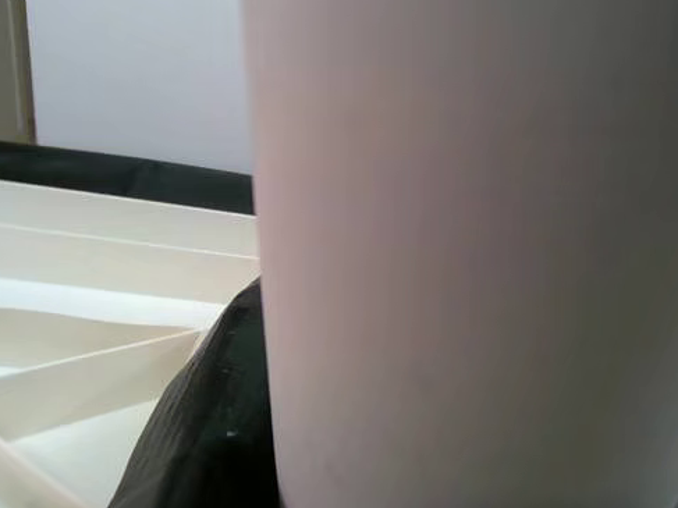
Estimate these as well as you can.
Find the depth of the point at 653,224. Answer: 1.8 inches.
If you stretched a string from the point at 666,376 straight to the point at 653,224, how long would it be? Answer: 0.7 inches.
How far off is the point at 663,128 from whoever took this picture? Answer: 1.6 inches.
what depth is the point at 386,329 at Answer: 2.1 inches.
